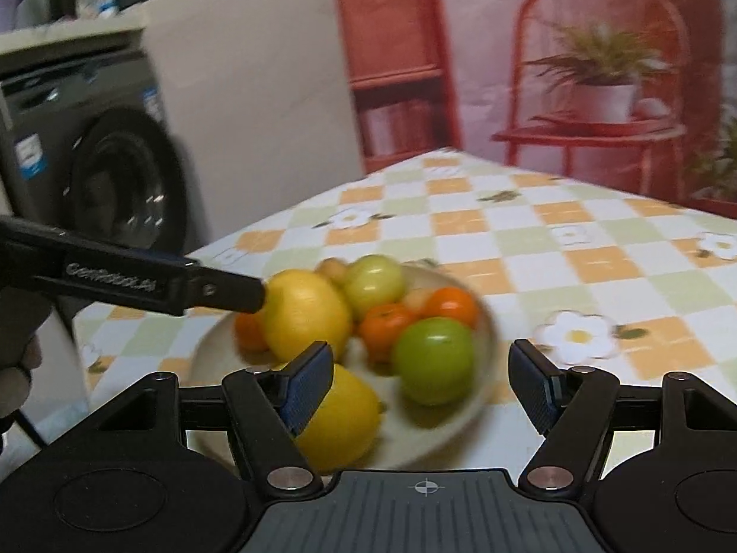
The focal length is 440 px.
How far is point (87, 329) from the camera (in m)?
0.339
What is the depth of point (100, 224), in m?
0.984
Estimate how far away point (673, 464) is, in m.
0.054
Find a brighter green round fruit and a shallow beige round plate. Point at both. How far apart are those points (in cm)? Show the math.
Brighter green round fruit: at (433, 355), depth ~ 22.0 cm
Shallow beige round plate: at (416, 425), depth ~ 22.3 cm
Gap across the image ~ 4.1 cm
Depth gap = 22.3 - 22.0 = 0.3 cm
Straight-line distance = sqrt(gap across the image**2 + depth gap**2) = sqrt(4.1**2 + 0.3**2) = 4.1 cm
